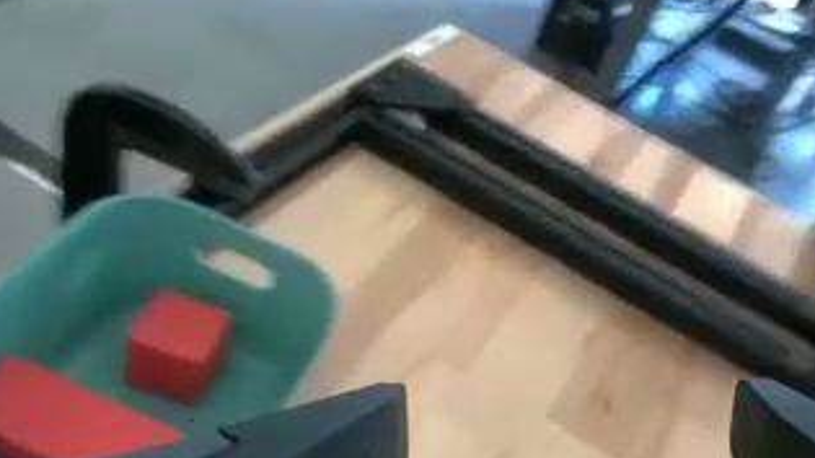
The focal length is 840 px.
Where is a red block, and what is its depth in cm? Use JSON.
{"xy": [182, 327], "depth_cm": 32.9}
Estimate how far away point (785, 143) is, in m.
2.520
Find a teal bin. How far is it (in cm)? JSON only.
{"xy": [135, 249], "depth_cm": 33.7}
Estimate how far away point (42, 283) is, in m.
0.305
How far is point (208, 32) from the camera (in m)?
2.081
